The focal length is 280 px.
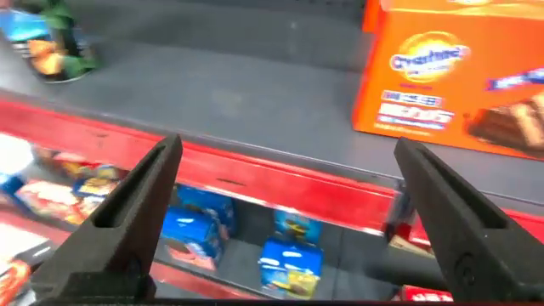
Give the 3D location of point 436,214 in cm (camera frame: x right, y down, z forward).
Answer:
(5.6, 2.1, 9.3)

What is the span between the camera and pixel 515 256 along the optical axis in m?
0.067

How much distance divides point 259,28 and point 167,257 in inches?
19.13

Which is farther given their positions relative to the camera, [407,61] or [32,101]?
[32,101]

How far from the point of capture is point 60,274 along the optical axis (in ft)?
0.203

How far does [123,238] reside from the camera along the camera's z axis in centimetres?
7.1

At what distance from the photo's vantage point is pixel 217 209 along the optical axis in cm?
54.9

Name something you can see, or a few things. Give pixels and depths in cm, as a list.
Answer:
- orange box (450,76): 18.8 cm

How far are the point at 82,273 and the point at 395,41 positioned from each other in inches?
7.84

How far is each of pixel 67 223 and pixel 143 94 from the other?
0.533 m

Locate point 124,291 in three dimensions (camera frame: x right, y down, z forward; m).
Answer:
(-0.032, 0.030, 0.060)

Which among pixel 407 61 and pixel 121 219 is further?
pixel 407 61

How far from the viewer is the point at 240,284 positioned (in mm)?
556

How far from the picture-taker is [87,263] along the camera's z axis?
0.064 metres

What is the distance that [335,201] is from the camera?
0.222 meters

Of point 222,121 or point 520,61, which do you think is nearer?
point 520,61

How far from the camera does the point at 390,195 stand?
0.207m

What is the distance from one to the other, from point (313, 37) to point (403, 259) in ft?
1.628
